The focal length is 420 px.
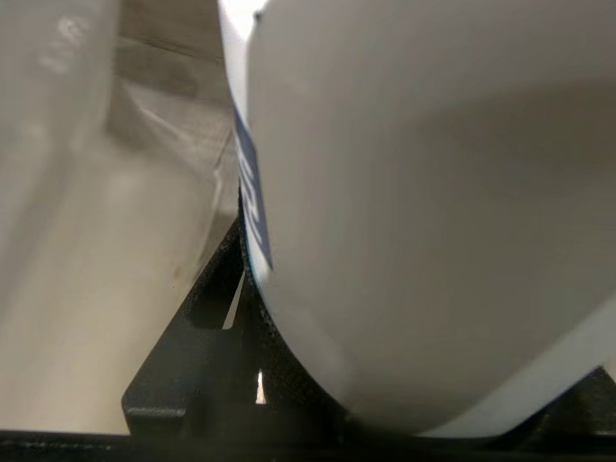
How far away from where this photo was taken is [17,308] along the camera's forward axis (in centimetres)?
43.7

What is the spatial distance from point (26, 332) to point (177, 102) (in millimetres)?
316

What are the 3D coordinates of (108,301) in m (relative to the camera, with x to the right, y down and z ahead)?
(-0.208, 0.074, 0.448)

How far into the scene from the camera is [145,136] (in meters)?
0.531

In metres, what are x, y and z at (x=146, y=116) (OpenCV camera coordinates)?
(-0.205, -0.145, 0.540)

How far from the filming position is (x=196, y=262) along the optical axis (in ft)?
1.569

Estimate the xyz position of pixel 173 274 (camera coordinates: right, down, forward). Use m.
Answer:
(-0.147, 0.047, 0.470)

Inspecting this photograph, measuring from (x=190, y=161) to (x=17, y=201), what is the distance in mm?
193

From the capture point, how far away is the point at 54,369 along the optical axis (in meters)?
0.417

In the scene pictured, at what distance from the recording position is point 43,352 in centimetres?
42.4

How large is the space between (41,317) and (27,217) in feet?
0.376

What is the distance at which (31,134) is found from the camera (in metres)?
0.503

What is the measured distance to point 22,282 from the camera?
44.7 centimetres

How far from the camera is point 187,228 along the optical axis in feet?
1.635

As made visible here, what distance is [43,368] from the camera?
0.417 m

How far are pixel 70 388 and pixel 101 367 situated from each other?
0.033 meters
